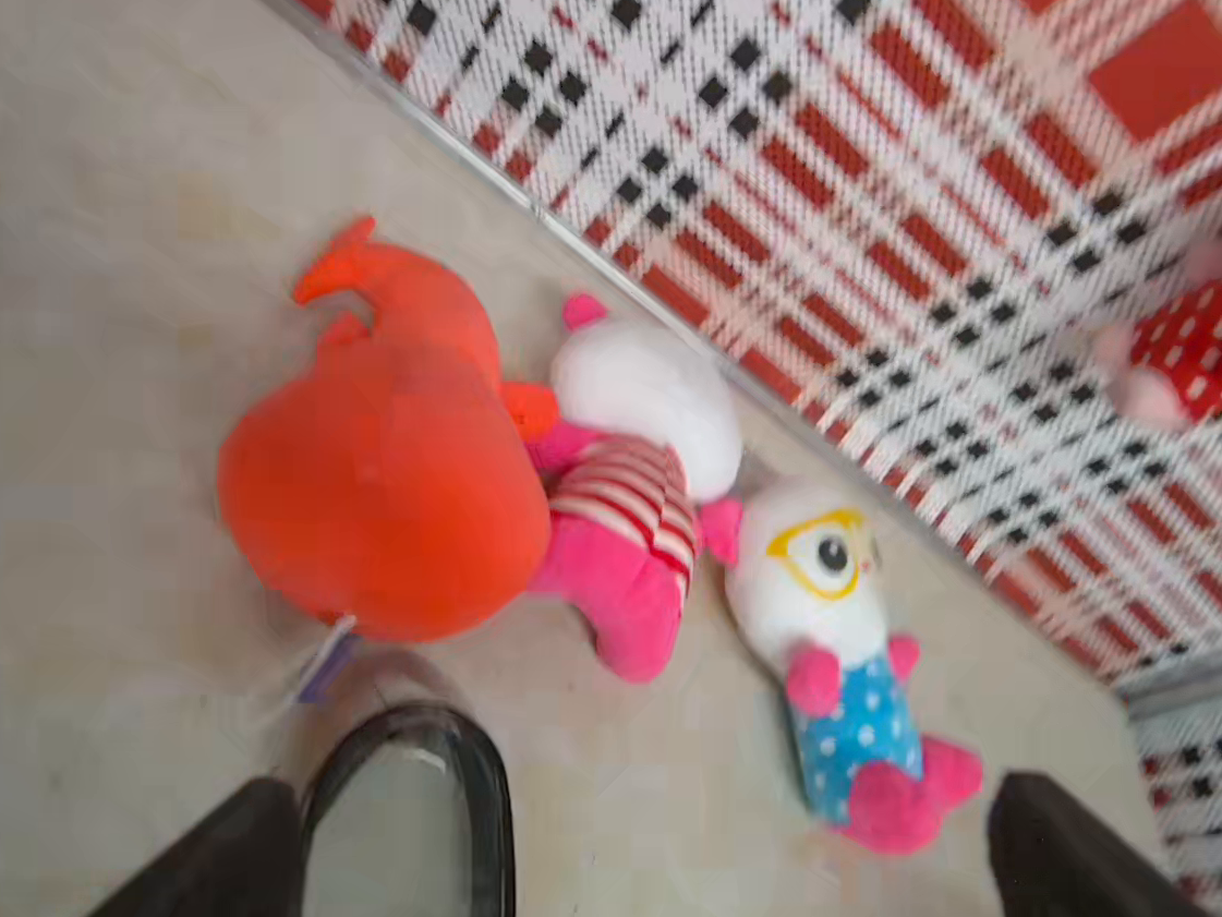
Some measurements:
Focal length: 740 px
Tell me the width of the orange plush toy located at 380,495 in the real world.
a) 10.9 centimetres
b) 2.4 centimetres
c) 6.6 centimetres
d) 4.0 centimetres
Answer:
a
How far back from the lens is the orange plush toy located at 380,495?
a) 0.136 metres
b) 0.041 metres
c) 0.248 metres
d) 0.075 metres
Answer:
c
